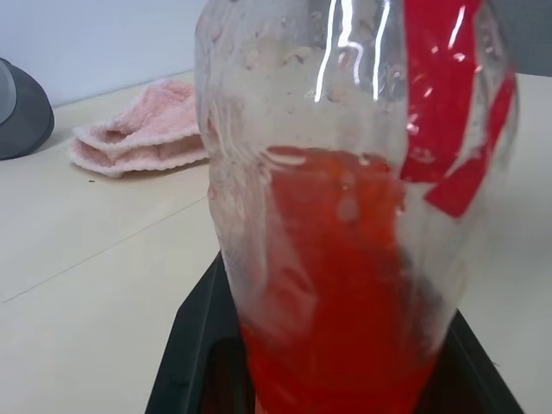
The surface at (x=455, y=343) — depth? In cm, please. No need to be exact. 7 cm
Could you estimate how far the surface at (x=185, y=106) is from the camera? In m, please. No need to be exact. 0.37 m
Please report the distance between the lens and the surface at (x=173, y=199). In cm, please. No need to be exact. 30 cm
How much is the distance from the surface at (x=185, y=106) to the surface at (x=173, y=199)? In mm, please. 124 mm
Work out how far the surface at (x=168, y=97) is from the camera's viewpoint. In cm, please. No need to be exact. 38 cm
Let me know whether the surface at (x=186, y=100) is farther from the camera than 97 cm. No
